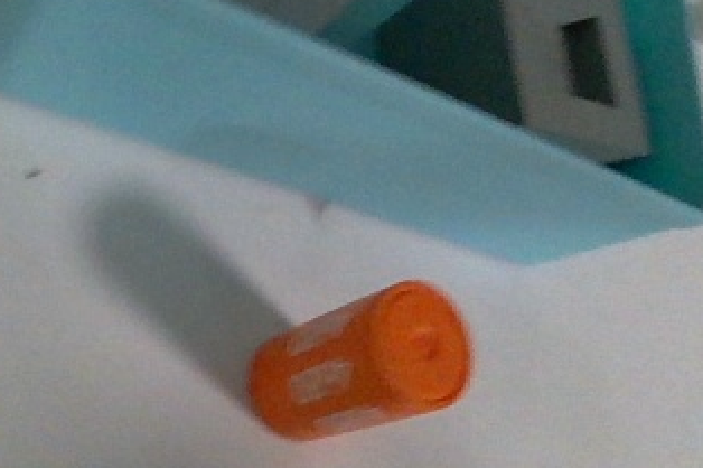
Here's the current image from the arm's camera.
Let's figure out how wide the orange cylinder at (386, 357) is. Answer in a sentence.
My estimate is 1.6 inches.
Range to the orange cylinder at (386, 357)? Tell me briefly.
Depth: 11.4 inches.
